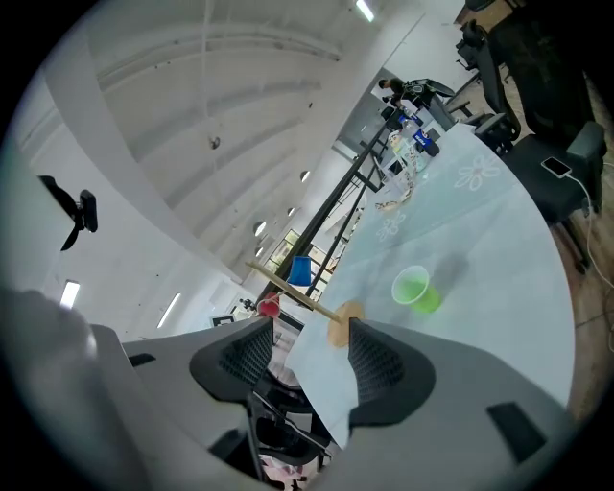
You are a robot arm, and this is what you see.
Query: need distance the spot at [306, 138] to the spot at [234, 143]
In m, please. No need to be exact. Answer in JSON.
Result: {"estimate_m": 3.6}
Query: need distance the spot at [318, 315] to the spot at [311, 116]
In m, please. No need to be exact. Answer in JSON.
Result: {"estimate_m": 6.4}
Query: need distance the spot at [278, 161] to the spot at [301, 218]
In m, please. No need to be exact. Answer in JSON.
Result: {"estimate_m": 3.6}
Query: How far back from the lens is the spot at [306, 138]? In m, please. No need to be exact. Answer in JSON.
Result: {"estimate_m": 5.3}
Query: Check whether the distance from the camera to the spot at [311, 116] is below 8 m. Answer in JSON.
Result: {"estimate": true}
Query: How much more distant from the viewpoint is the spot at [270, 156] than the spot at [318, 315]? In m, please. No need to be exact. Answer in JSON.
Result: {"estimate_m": 4.0}
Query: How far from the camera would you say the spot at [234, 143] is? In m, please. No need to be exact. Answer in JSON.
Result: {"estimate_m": 2.9}
